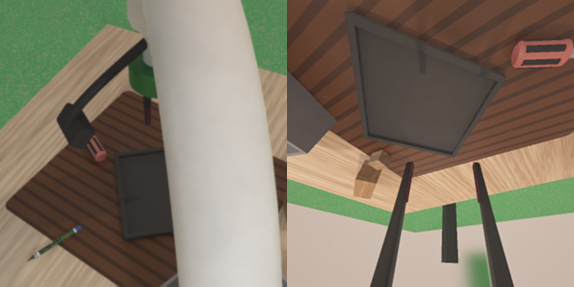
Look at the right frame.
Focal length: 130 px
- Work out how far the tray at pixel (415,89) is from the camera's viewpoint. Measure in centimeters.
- Roughly 18.1 cm from the viewpoint.
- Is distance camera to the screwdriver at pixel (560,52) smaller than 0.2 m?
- yep
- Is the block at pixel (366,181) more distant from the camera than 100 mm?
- yep
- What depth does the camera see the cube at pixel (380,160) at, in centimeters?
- 27.4 cm, roughly.
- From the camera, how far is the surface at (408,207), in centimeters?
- 56.3 cm, roughly.
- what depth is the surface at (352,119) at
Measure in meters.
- It's roughly 0.235 m from the lens.
